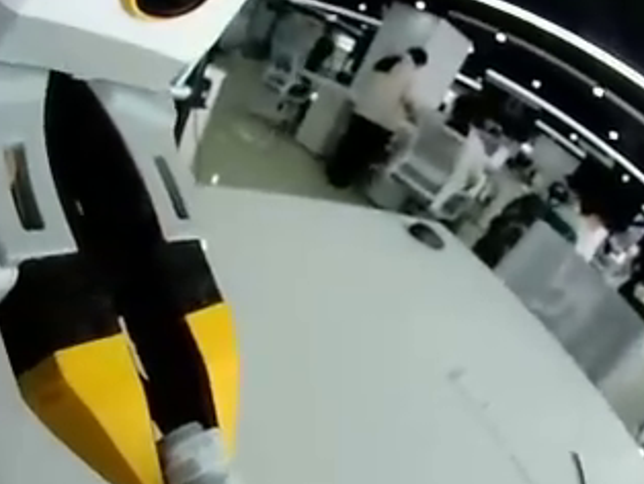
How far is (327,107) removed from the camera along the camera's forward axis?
416.1 cm

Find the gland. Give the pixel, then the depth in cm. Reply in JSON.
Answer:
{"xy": [204, 478], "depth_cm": 9.2}

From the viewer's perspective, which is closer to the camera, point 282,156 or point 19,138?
point 19,138

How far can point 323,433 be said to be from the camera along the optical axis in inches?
14.30

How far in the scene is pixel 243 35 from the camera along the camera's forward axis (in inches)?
205.96

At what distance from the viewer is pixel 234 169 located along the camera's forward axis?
3.065 m

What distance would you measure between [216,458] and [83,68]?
118 mm

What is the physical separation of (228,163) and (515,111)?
243.9 centimetres

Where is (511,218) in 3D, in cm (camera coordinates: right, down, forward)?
(121.3, -20.2, 259.8)

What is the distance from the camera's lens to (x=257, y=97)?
4.891 meters

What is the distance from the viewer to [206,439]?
97 mm

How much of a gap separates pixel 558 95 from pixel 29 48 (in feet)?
18.568

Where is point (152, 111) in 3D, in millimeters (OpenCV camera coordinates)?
(-57, -49, 142)

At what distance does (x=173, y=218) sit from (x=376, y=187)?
3.475 meters

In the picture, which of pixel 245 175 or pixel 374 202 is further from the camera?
pixel 374 202

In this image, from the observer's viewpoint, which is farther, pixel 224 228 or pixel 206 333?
pixel 224 228

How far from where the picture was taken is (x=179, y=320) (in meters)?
0.112

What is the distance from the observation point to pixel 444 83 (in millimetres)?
4913
